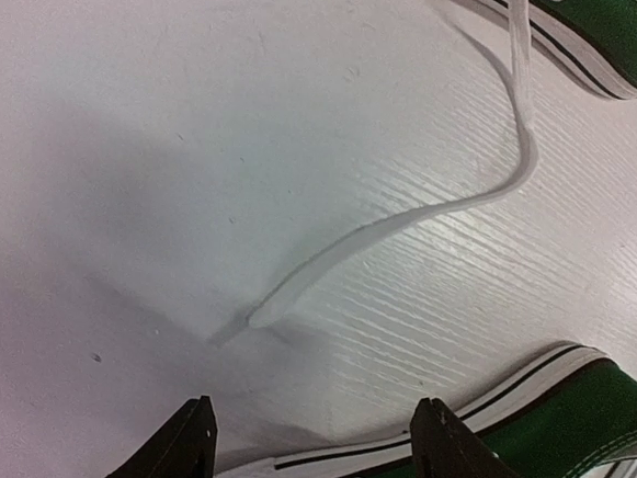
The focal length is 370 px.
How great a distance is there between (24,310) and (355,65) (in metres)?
0.198

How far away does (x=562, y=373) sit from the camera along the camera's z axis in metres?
0.140

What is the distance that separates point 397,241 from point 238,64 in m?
0.100

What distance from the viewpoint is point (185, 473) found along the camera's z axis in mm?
75

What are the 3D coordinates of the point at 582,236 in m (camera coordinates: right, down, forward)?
(0.135, 0.000, 0.158)

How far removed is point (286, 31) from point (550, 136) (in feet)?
0.435

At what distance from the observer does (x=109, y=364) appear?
0.151 meters

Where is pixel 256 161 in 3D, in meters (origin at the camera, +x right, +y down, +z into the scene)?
(-0.025, -0.031, 0.146)

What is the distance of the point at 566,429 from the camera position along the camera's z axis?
11.9 centimetres

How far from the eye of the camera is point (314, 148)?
14.7 cm

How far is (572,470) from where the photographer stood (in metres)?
0.104

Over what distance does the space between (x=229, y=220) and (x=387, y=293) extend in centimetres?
7.2

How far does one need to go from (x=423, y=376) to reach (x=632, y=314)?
0.139 m

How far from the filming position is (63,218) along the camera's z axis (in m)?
0.144

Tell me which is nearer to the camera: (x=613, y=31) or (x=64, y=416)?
(x=613, y=31)

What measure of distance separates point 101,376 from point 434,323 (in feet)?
0.519

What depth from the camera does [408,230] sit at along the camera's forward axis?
15.2cm

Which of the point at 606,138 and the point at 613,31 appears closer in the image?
the point at 613,31

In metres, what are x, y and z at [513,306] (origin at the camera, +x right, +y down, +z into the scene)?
(0.092, 0.032, 0.158)

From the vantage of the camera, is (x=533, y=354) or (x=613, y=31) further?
(x=533, y=354)

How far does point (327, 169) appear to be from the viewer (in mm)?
148
